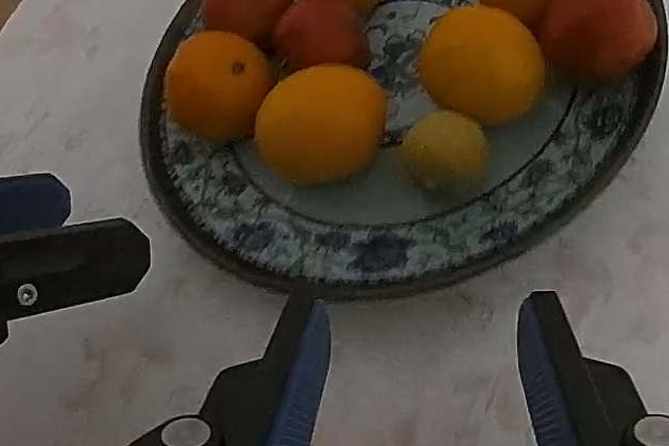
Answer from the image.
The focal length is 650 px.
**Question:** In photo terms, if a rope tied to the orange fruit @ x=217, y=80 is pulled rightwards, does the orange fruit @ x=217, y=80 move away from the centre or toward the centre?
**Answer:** toward the centre

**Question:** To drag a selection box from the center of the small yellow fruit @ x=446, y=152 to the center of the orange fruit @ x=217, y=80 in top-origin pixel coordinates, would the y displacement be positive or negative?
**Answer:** negative

